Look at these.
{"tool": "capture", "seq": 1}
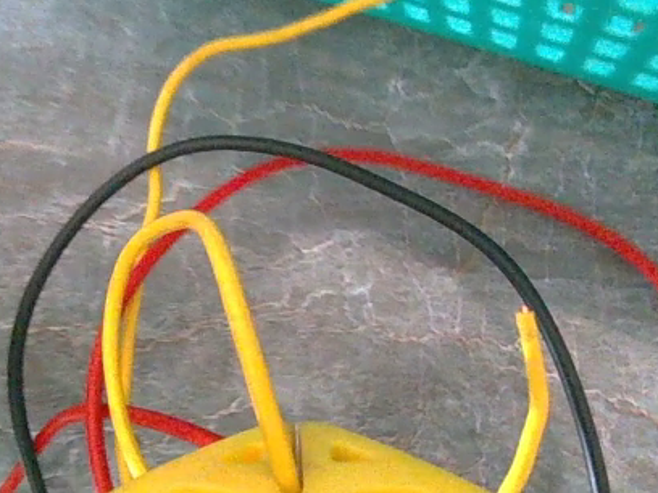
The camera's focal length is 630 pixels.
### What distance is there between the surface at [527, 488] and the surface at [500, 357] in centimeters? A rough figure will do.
~3 centimeters

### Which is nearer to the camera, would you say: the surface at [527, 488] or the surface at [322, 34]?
Closer: the surface at [527, 488]

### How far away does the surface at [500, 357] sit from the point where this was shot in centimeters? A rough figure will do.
It's 15 centimeters away.

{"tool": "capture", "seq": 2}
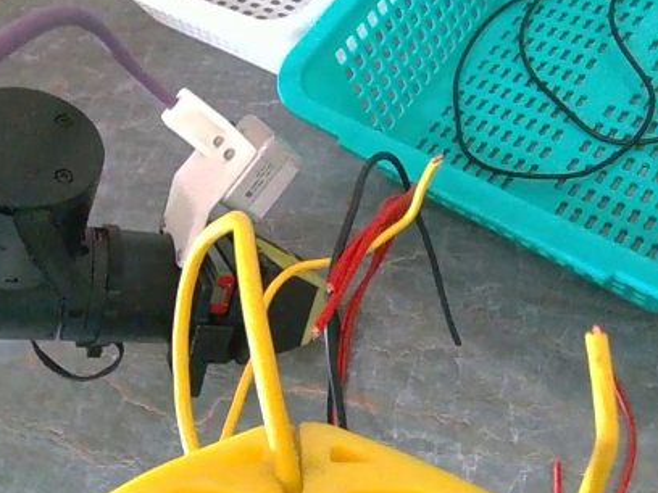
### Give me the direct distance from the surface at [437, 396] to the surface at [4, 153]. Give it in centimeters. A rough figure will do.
Close to 25 centimeters.

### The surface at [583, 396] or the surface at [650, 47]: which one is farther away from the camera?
Looks like the surface at [650, 47].

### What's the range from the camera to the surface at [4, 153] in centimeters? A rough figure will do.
Approximately 21 centimeters.

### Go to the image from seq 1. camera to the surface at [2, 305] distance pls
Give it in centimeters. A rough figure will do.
Roughly 17 centimeters.

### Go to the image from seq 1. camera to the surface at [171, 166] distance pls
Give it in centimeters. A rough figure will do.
Maybe 17 centimeters.

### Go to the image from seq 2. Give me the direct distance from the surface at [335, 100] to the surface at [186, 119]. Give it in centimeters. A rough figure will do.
Straight line: 11 centimeters.

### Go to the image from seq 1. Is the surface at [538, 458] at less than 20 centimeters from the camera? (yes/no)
Yes

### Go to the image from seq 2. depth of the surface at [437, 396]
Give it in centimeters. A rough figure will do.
Approximately 35 centimeters.

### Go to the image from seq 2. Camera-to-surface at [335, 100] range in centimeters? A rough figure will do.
It's about 37 centimeters away.

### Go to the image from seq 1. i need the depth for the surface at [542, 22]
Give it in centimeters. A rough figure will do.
I'd say 12 centimeters.

